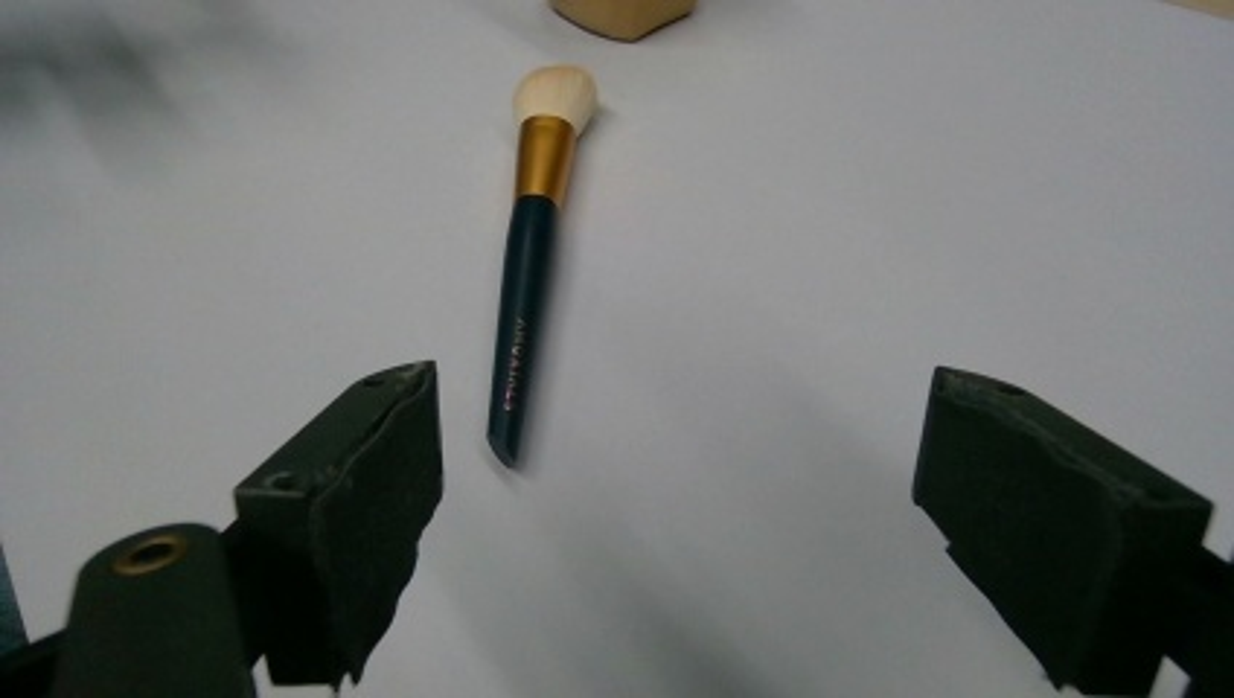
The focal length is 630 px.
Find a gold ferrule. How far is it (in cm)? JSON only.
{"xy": [545, 132], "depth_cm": 24.2}
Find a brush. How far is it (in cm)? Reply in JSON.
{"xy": [554, 94], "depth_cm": 25.1}
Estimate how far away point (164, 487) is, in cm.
18.4
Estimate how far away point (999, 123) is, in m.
0.251
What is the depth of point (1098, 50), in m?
0.275
